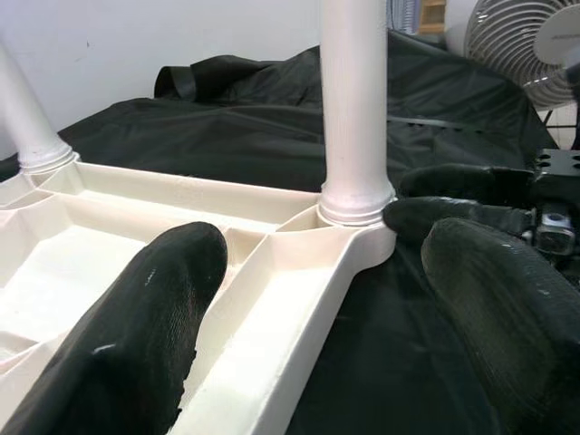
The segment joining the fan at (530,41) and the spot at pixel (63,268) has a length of 589 mm.
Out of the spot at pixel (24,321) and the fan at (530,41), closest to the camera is the spot at pixel (24,321).
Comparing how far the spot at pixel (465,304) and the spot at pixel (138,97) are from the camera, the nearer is the spot at pixel (465,304).
